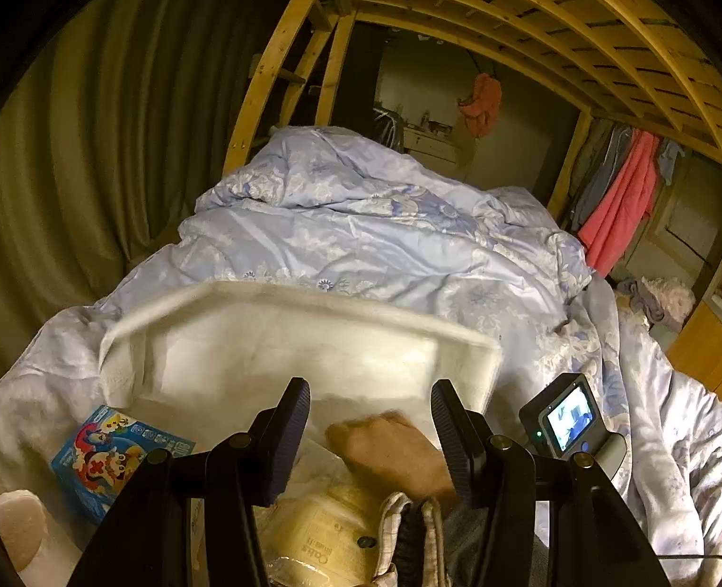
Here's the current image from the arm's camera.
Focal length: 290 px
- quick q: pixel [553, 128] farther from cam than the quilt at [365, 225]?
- yes
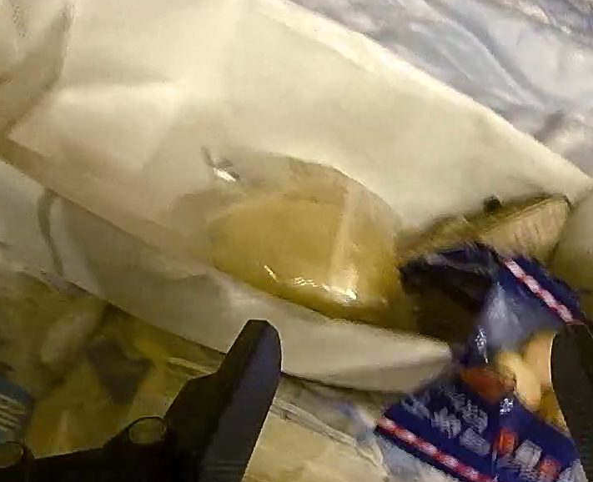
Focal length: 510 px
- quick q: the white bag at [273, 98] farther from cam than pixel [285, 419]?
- yes
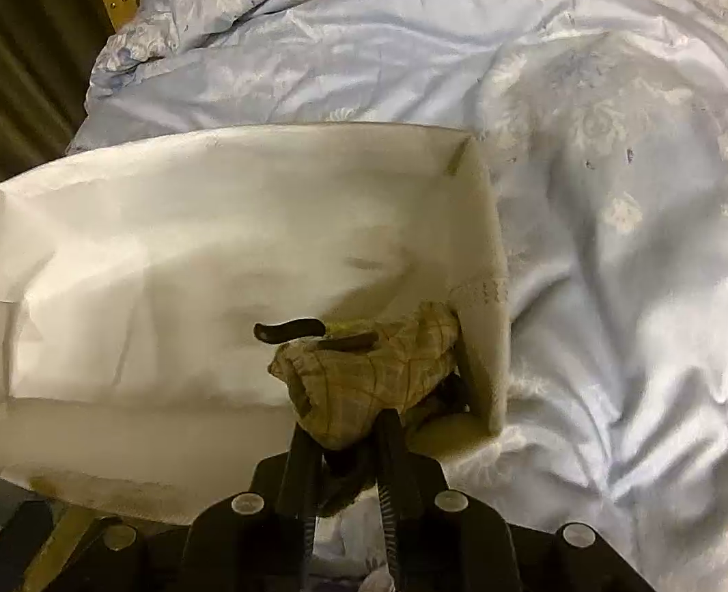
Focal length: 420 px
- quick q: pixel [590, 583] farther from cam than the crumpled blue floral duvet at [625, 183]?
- no
